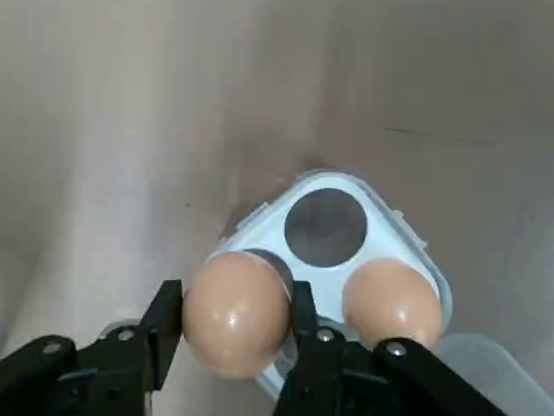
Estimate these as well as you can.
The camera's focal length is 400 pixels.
how far is the brown egg seen at column 235, row 318 away from the gripper tips
(Unit: centimetres)
2.6 centimeters
